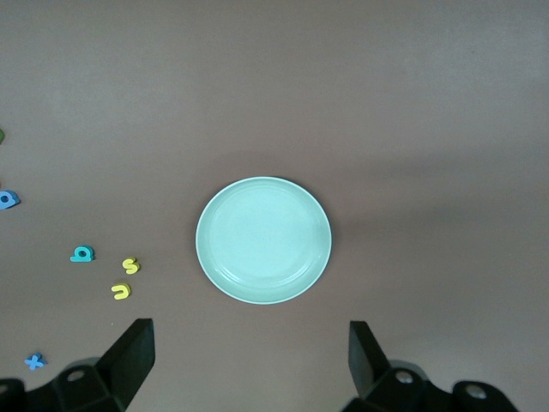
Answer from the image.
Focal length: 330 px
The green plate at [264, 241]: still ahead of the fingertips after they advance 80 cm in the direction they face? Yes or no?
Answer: no
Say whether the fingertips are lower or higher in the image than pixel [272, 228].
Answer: lower
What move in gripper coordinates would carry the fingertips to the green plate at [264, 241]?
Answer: left 0.4 cm, down 3.2 cm and forward 34.2 cm
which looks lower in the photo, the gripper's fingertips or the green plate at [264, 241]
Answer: the gripper's fingertips
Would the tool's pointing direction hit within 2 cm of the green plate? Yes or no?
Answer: no
